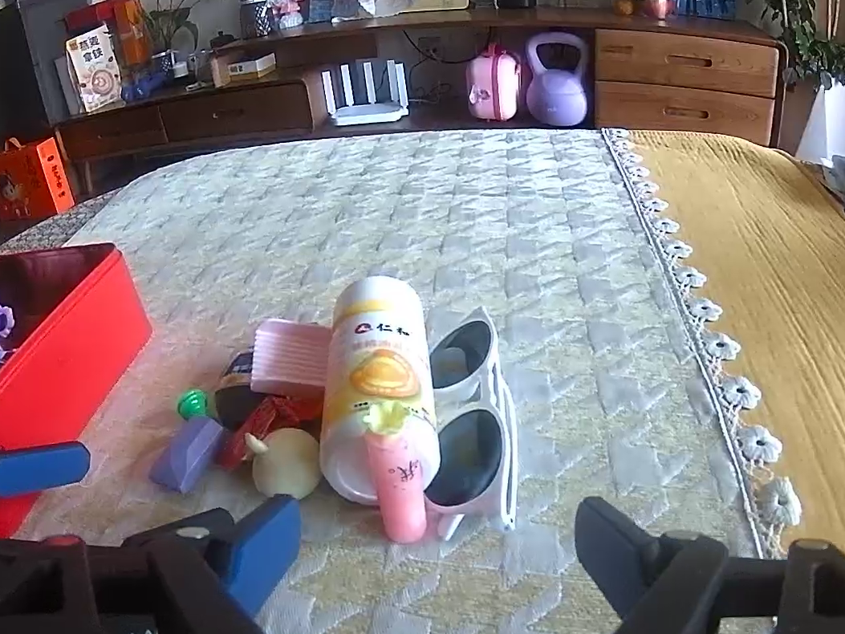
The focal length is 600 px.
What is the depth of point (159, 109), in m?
1.75
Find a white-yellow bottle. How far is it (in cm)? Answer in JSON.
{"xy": [379, 356], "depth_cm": 23.5}
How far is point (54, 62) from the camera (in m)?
1.76
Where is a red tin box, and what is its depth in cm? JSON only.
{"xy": [81, 331], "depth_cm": 28.0}
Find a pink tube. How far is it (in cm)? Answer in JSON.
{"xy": [393, 465], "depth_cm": 20.1}
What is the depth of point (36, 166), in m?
1.82
